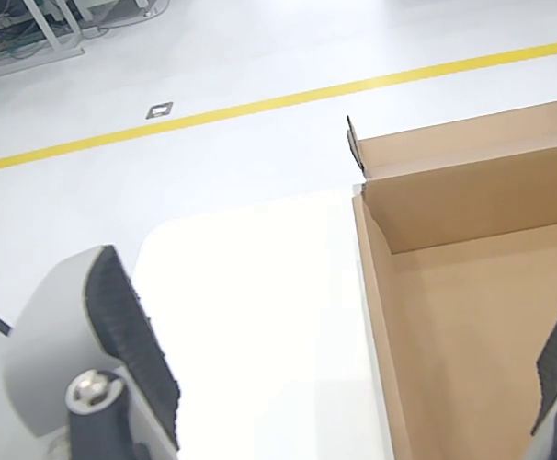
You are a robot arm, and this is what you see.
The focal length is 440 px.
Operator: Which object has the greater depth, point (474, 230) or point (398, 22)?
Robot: point (398, 22)
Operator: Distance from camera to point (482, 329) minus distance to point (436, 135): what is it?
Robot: -9.7 in
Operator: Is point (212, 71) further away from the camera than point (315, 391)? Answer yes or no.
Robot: yes
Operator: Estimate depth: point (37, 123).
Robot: 91.6 in
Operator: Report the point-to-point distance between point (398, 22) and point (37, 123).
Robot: 72.6 in
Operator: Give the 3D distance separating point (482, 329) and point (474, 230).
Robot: 3.5 in
